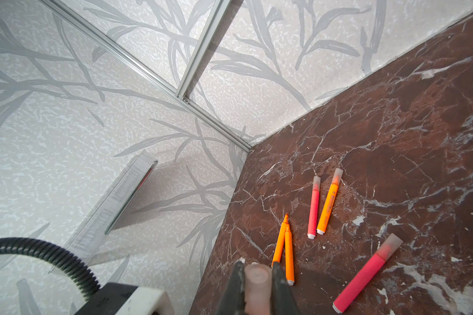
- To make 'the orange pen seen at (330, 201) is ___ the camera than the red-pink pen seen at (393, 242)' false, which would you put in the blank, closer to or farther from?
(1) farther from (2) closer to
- 2
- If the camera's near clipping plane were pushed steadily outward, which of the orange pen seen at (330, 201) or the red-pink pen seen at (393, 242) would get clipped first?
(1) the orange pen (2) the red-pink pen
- 2
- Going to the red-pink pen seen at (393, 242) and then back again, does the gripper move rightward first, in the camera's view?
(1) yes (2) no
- 1
